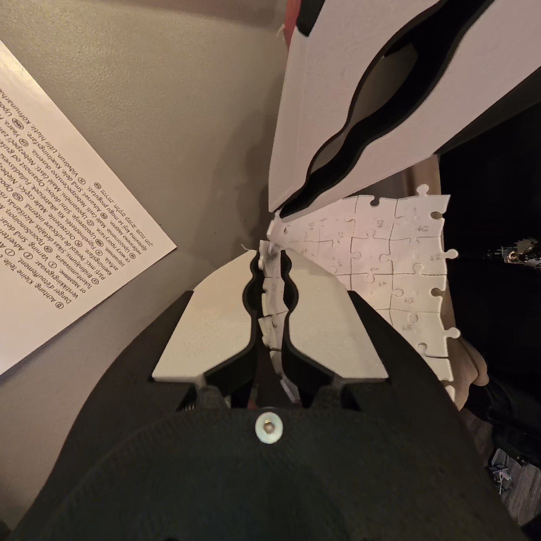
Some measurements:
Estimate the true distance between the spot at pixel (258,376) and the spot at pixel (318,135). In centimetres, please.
13.8 cm
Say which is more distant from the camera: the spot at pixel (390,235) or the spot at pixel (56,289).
the spot at pixel (390,235)
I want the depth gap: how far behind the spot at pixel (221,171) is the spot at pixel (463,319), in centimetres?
15.0 cm
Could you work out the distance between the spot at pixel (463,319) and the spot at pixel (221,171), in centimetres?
33.0 cm
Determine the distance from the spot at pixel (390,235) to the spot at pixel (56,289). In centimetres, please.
18.2 cm
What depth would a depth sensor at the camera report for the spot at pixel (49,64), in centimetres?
9.4 cm
